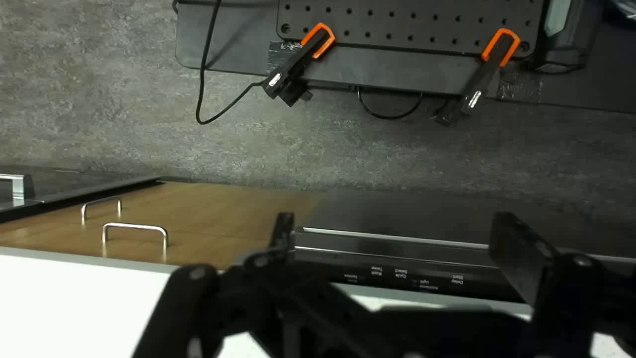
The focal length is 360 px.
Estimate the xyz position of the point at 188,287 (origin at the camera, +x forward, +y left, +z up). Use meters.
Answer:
(0.102, 0.037, -0.030)

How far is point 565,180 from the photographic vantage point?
1.202 m

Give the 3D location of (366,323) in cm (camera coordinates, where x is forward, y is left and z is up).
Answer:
(8.2, -1.1, -3.2)

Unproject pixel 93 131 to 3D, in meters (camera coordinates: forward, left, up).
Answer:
(1.418, 0.878, 0.186)

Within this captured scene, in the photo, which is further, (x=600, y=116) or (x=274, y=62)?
(x=600, y=116)

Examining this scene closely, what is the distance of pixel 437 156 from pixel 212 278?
1.225m

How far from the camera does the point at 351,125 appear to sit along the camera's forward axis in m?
1.274

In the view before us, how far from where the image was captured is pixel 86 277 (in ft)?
1.499

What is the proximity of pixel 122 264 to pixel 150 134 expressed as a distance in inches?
41.08

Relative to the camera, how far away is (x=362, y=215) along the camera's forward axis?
29.39 inches

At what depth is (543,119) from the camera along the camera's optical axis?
1182 millimetres

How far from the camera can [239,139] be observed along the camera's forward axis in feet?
4.384

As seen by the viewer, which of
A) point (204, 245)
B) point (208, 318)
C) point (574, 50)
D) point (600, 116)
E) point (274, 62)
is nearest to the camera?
point (208, 318)

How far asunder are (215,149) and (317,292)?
1326 millimetres

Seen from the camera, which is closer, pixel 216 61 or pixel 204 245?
pixel 216 61

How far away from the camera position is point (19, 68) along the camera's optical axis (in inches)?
56.42

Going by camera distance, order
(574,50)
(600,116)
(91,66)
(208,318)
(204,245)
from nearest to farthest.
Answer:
(208,318)
(574,50)
(204,245)
(600,116)
(91,66)

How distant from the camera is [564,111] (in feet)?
3.834

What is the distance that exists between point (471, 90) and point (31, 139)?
169.7 centimetres

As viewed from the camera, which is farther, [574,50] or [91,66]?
[91,66]

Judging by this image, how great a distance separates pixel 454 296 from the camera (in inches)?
17.44

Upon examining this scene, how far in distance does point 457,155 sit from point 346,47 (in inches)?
35.66

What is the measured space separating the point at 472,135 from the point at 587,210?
449 millimetres
